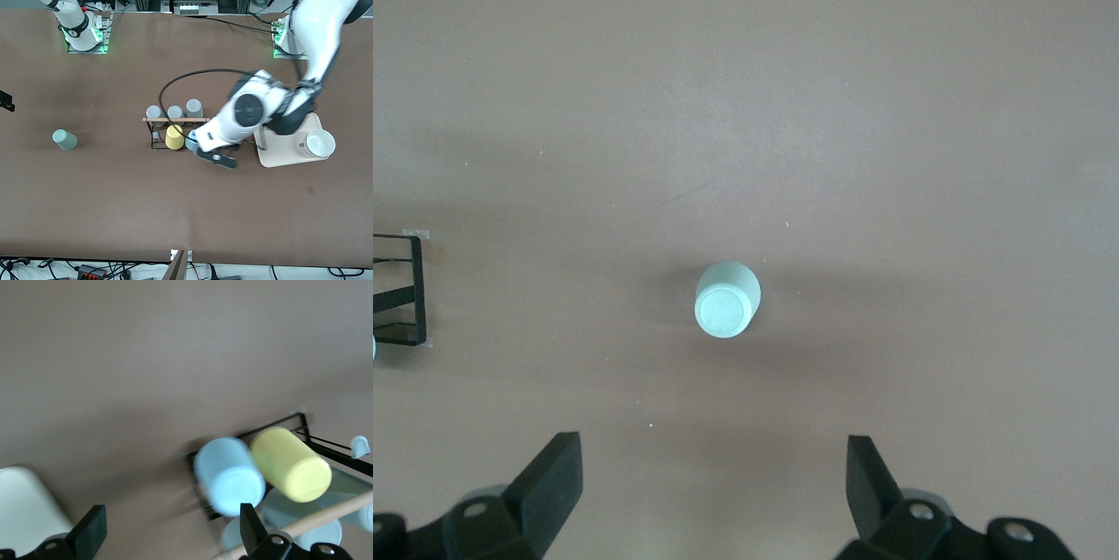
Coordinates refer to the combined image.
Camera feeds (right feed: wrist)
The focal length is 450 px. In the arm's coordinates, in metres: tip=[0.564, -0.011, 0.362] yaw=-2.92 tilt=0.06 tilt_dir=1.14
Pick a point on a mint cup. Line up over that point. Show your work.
Mint cup: pixel (726, 301)
Going straight down, the gripper lands at: (744, 297)
Offset right in the image ≈ -0.017 m
Offset up in the image ≈ -0.003 m
Image right, in the arm's axes = (cos(yaw), sin(yaw)) = (cos(-2.92), sin(-2.92)) = (-0.976, -0.220)
Image up, in the arm's axes = (-sin(yaw), cos(yaw)) = (0.220, -0.976)
Move = offset right × image right + offset up × image up = -0.017 × (-0.976, -0.220) + (-0.003) × (0.220, -0.976) = (0.016, 0.007) m
New position = tip + move = (0.564, -0.011) + (0.016, 0.007) = (0.580, -0.004) m
Length of the move = √(0.016² + 0.007²) = 0.017 m
Lined up to begin with (within 0.02 m)? 0.017 < 0.02, so yes
